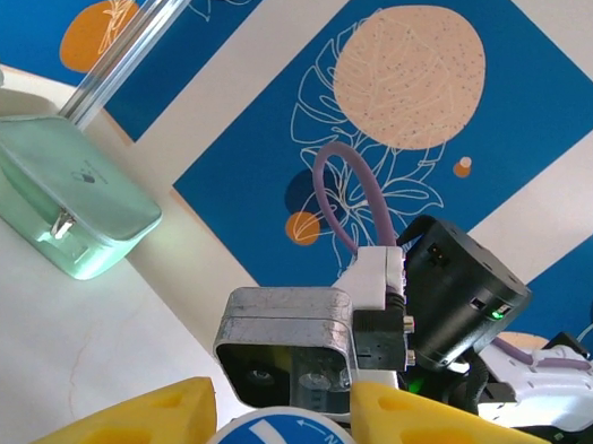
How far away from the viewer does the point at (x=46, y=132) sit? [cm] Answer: ~68.9 centimetres
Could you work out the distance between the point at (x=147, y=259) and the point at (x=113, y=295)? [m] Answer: ~0.186 metres
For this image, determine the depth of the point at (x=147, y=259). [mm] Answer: ~857 millimetres
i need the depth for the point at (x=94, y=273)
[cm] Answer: ~66.0 centimetres
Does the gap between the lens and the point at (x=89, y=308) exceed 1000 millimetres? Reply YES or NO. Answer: NO
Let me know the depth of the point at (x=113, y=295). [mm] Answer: ~675 millimetres
